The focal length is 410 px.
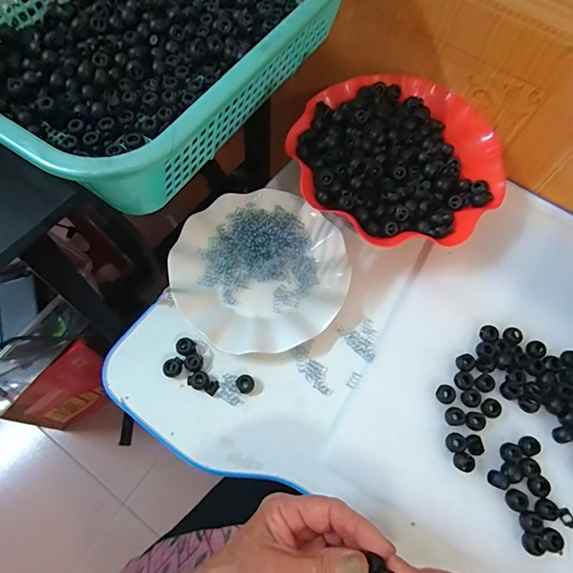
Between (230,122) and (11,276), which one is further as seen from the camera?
(11,276)

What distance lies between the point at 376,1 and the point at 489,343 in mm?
394

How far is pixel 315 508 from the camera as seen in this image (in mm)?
285

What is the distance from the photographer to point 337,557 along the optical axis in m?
0.259

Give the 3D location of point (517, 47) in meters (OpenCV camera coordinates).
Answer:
(0.231, -0.238, 0.409)

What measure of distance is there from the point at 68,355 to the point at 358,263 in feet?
1.820

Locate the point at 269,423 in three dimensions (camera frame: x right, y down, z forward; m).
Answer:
(-0.016, 0.129, 0.386)

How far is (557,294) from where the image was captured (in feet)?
1.456

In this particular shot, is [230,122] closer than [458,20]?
Yes

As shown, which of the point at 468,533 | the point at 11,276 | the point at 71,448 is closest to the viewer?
the point at 468,533

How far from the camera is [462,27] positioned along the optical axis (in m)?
0.426

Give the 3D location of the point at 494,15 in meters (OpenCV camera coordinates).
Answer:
(0.203, -0.265, 0.401)

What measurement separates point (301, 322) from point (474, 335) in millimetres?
175

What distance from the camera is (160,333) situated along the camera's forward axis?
1.356 feet

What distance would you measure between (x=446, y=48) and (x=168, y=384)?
0.462m

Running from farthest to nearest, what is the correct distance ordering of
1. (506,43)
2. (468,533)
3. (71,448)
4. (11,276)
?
(71,448)
(11,276)
(506,43)
(468,533)

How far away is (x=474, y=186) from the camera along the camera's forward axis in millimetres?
447

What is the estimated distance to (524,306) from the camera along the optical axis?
43.2 centimetres

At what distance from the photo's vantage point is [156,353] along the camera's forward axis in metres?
0.404

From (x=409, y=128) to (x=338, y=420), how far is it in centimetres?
33.2

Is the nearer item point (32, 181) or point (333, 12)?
point (32, 181)

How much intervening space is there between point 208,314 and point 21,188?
0.201 metres

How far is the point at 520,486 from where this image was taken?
36.2 centimetres
